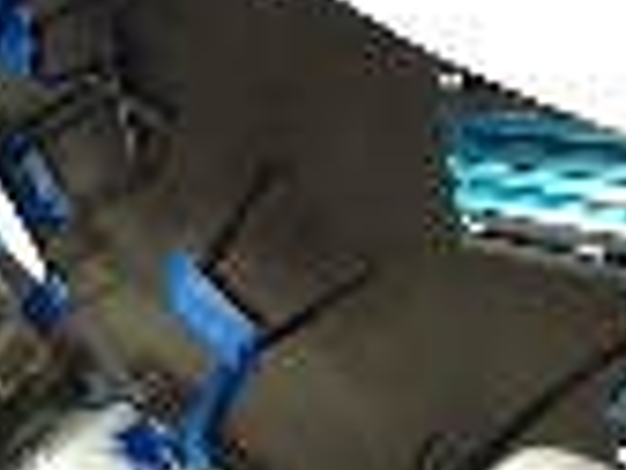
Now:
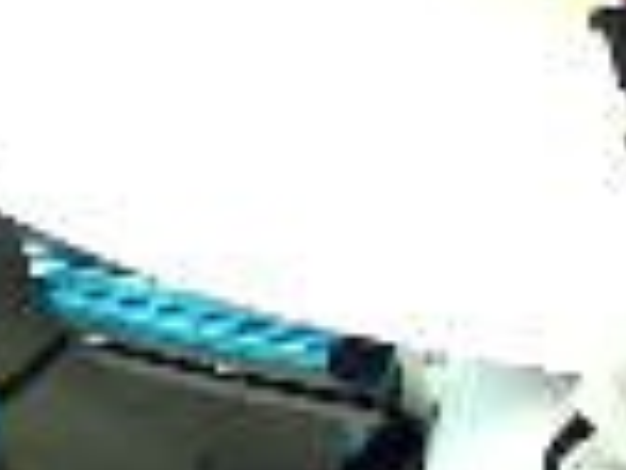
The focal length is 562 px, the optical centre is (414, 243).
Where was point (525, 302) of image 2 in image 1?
out of view
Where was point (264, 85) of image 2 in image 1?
out of view
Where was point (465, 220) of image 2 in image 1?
out of view
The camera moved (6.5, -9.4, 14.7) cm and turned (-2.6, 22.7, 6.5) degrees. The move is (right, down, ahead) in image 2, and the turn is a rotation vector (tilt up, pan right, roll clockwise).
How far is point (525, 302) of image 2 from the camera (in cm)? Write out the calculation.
Same point in image 1: out of view, so can't triangulate
Estimated depth ≈ 13.9 cm
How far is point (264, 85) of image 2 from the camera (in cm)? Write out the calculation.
Same point in image 1: out of view, so can't triangulate
Estimated depth ≈ 11.5 cm
